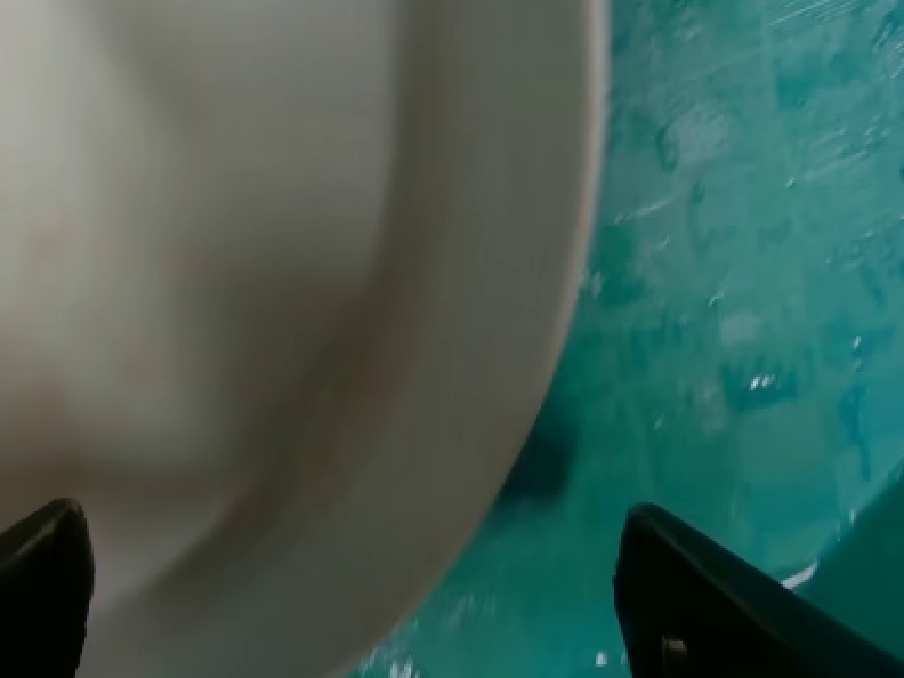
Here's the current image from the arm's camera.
Query: Left/right offset of the blurred white plate at (85, 156) with respect to the end effector? Tell me briefly.
Result: 3cm to the left, roughly.
Query: Report the distance the blurred white plate at (85, 156) lies ahead of the fingertips along the gripper's heading. Tell me briefly.
Result: Approximately 1cm.
Query: Before grasping, in my camera's picture, do I need to go up or down to point straight at the blurred white plate at (85, 156)? Tell me briefly.
Result: Up, toward the blurred white plate at (85, 156).
